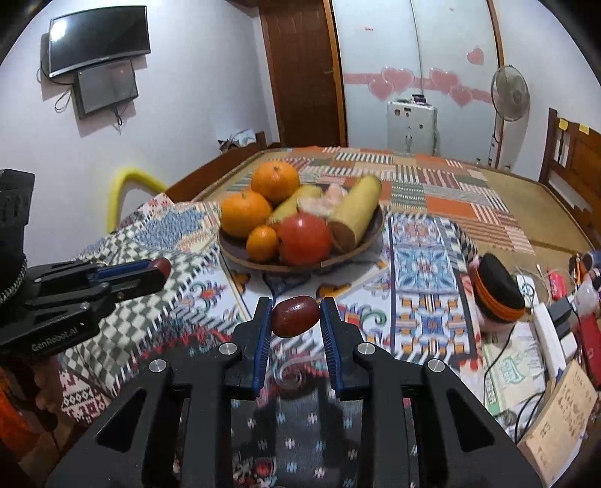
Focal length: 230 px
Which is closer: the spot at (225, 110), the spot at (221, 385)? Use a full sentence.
Of the spot at (225, 110) and the spot at (221, 385), the camera is closer to the spot at (221, 385).
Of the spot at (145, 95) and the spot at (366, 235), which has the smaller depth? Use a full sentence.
In the depth comparison of the spot at (145, 95) and the spot at (366, 235), the closer one is the spot at (366, 235).
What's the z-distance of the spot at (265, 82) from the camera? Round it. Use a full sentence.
The spot at (265, 82) sits 229 cm from the camera.
